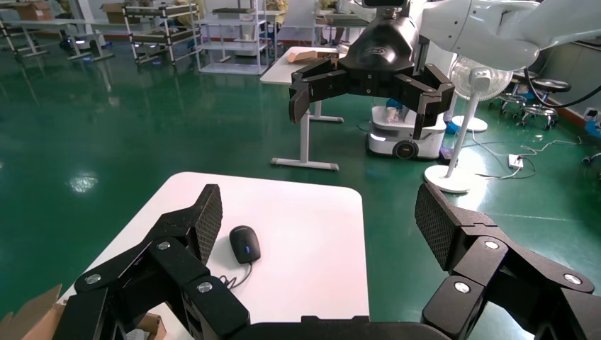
Estimate depth: pixel (x=548, y=158). Don't use digits. -> eight feet
Say whether pixel (x=245, y=150) is located less than 3.2 feet from the camera that shot this. -> no
Nearer to camera: pixel (x=109, y=104), or pixel (x=159, y=208)? -> pixel (x=159, y=208)
Is it more than 4.3 feet from the camera to pixel (x=327, y=140)? -> yes
